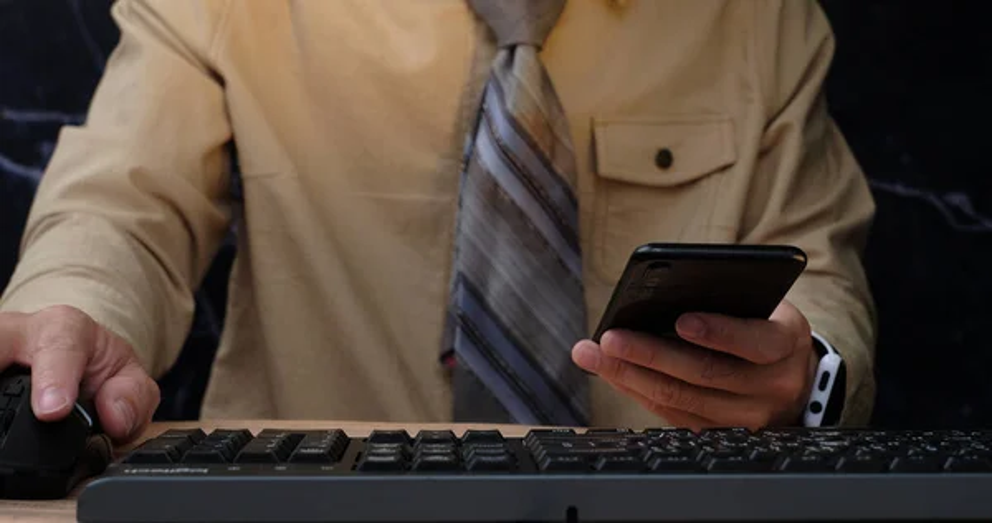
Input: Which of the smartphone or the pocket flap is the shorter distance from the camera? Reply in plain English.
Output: The smartphone is closer.
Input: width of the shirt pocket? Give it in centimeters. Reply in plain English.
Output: I'd put it at 12.6 cm.
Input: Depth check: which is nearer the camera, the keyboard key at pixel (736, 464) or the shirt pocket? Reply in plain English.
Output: Closer: the keyboard key
